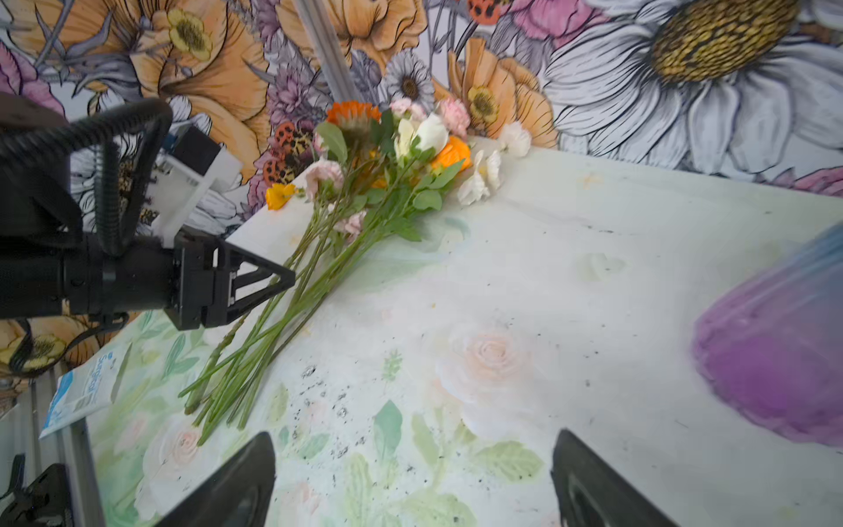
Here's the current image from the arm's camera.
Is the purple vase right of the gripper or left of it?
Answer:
Right.
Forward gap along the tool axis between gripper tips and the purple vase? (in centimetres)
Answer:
9.0 cm.
